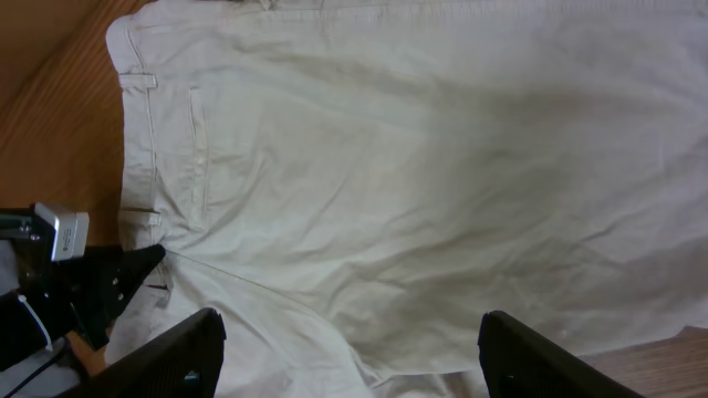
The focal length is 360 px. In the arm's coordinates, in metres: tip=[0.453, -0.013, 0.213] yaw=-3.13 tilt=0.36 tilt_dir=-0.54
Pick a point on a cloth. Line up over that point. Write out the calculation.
Cloth: pixel (416, 165)
Spot straight below the gripper: (432, 178)
Error right in the picture ≈ -0.014 m
Error up in the picture ≈ 0.011 m
Picture right, in the arm's axes = (cos(yaw), sin(yaw)) = (cos(-3.13), sin(-3.13)) = (-1.000, -0.012)
Picture up, in the arm's axes = (-sin(yaw), cos(yaw)) = (0.012, -1.000)
Move = error right · picture right + error up · picture up = -0.014 · (-1.000, -0.012) + 0.011 · (0.012, -1.000) = (0.014, -0.011) m
Target = tip + move = (0.453, -0.013) + (0.014, -0.011) = (0.467, -0.024) m
Length of the move = √(0.014² + (-0.011)²) = 0.018 m
Lined up to begin with (within 0.02 m)? 0.018 < 0.02, so yes
